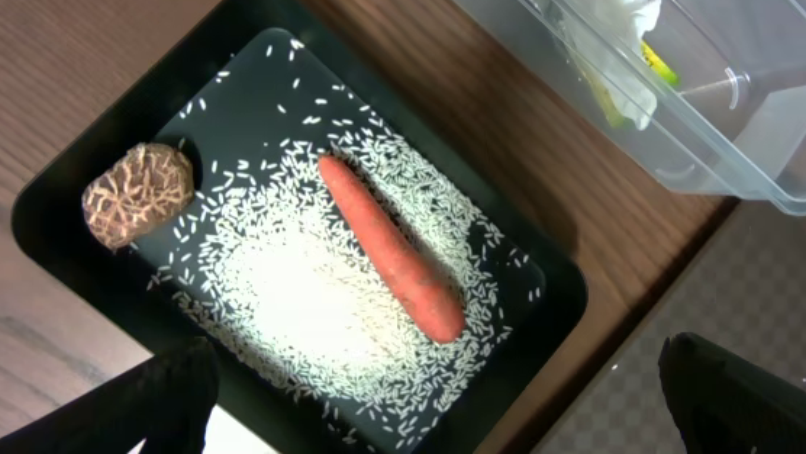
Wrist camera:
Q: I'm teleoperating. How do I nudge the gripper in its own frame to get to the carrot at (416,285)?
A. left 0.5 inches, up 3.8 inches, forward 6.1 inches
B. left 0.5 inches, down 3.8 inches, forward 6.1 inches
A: B. left 0.5 inches, down 3.8 inches, forward 6.1 inches
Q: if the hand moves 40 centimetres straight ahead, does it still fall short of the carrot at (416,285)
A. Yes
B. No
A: B. No
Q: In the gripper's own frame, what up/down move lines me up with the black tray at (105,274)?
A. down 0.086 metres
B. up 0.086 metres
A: A. down 0.086 metres
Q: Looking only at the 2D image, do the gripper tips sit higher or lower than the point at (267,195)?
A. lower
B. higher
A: A. lower
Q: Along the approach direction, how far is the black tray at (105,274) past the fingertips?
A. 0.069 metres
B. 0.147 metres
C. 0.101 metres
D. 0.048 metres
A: B. 0.147 metres
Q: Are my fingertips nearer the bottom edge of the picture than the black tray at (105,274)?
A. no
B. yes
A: B. yes
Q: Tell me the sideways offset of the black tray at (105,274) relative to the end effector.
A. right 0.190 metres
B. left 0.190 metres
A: B. left 0.190 metres
